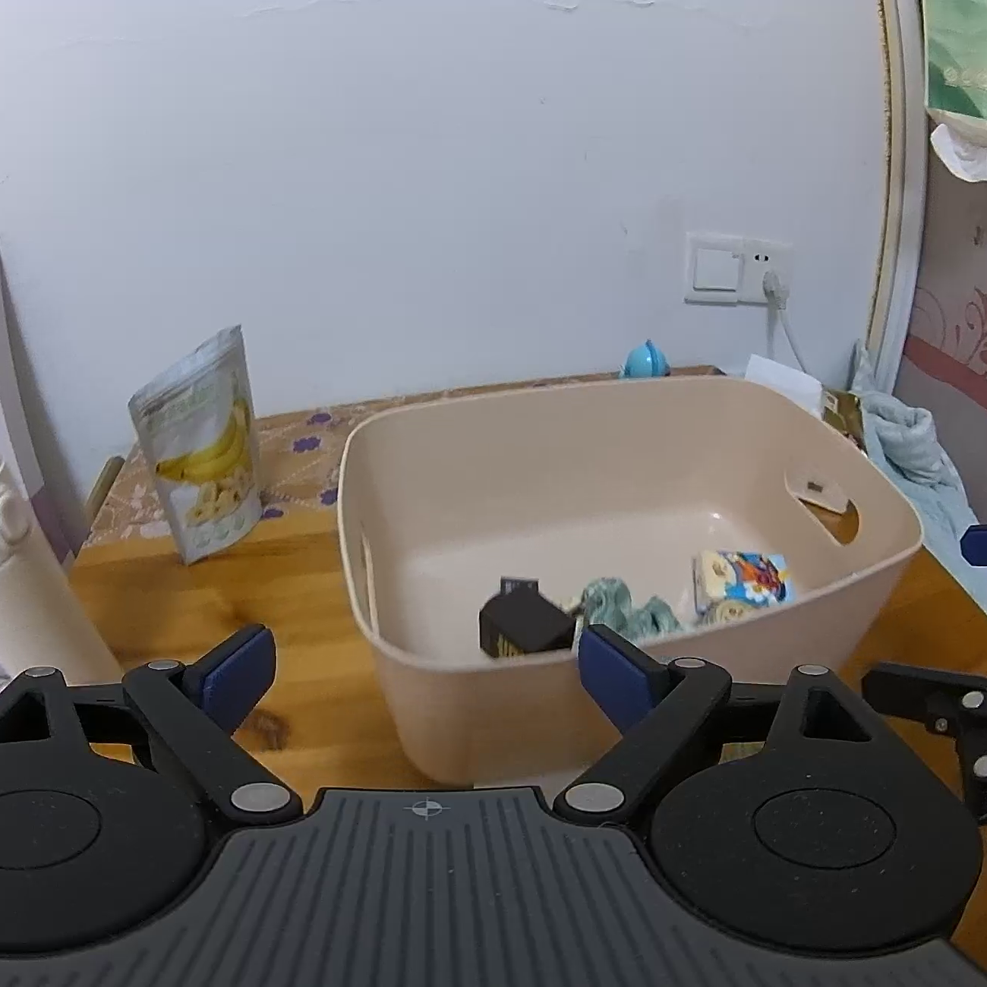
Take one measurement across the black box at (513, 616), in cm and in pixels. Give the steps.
True size ≈ 5.0 cm
Edge pixels: (478, 618), (574, 615)
Size in pixels = √((574 − 478)² + (618 − 615)²) = 96 px
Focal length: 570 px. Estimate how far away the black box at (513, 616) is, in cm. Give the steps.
Distance from the camera = focal length × true size / size in pixels = 570 × 5.0 / 96 = 29.7 cm
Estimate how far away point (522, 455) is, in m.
0.37
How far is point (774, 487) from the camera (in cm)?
35.5
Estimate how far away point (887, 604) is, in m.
0.32
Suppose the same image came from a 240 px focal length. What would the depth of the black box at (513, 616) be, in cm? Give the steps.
Distance from the camera = focal length × true size / size in pixels = 240 × 5.0 / 96 = 12.5 cm
